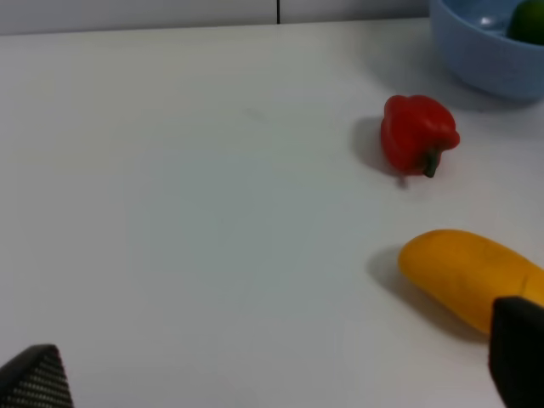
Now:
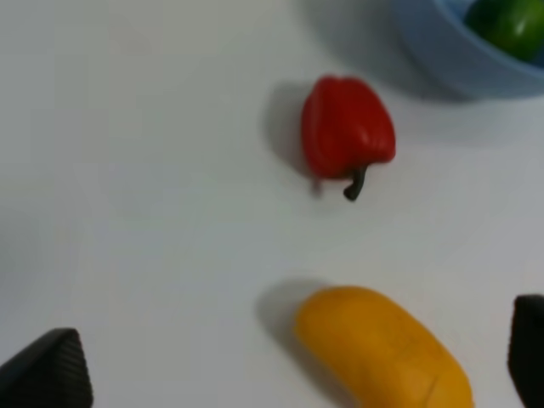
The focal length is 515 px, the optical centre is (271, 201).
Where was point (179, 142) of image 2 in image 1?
[288, 164]
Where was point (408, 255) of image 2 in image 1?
[494, 221]
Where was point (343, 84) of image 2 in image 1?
[406, 98]
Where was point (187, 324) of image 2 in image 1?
[311, 279]
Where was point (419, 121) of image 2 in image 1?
[483, 128]
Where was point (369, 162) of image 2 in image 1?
[439, 148]
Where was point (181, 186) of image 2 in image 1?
[293, 191]
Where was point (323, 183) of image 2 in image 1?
[407, 178]
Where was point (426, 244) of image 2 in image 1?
[509, 212]
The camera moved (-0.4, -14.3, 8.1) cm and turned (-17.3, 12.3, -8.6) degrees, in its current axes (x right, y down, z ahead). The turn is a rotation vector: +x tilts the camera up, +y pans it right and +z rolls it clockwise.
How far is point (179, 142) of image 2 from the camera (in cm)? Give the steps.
Same point in image 1: (288, 164)
Lens distortion: small
With the camera's turn undone = (288, 164) rotated by (17.3, -12.3, 8.6) degrees = (192, -8)
Parallax in y = -8 - 142 = -150 px
Pixels from centre = -8 - 201 = -209 px
Depth = (focal length * move down - pixels from centre * move ahead) / parallax = (515 * (-14.3) - (-209) * 8.1) / (-150) = (-7364.5 - (-1692.9)) / (-150) = -5671.6 / (-150) = 37.8 cm
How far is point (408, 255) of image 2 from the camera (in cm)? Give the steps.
Same point in image 1: (494, 221)
Lens distortion: small
With the camera's turn undone = (494, 221) rotated by (17.3, -12.3, 8.6) degrees = (382, 91)
Parallax in y = 91 - 255 = -164 px
Pixels from centre = 91 - 201 = -110 px
Depth = (focal length * move down - pixels from centre * move ahead) / parallax = (515 * (-14.3) - (-110) * 8.1) / (-164) = (-7364.5 - (-891)) / (-164) = -6473.5 / (-164) = 39.5 cm
